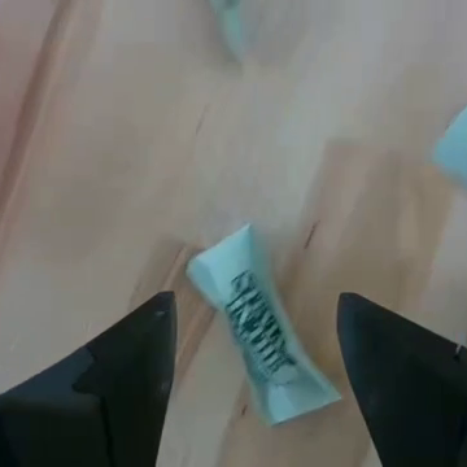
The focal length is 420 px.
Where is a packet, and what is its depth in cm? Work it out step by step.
Position in the image: (292, 389)
Endpoints: (215, 245), (303, 412)
Apparent size = sqrt((303 - 215)**2 + (412 - 245)**2) = 189 px
Real size ~ 5.9 cm
Depth = focal length * real size / apparent size = 420 * 5.9 / 189 = 13.1 cm
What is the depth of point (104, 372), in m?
0.07
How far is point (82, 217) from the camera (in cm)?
13.9
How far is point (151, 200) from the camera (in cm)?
13.8
